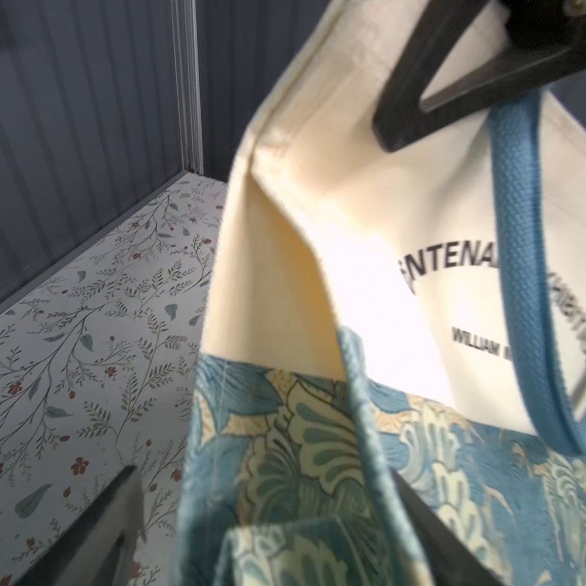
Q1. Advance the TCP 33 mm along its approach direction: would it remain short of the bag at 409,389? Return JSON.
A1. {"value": true}

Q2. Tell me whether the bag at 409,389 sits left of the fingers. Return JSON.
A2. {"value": false}

